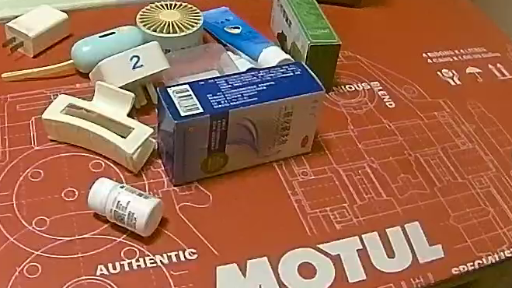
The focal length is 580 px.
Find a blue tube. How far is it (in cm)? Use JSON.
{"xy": [227, 28], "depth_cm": 57.3}
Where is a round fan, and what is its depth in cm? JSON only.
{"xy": [175, 24], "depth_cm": 52.7}
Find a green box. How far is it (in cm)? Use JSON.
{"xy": [304, 35], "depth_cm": 48.5}
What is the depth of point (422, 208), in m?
0.426
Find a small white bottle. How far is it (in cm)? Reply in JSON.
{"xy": [127, 207], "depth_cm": 38.3}
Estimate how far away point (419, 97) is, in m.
0.523
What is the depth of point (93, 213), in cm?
40.8
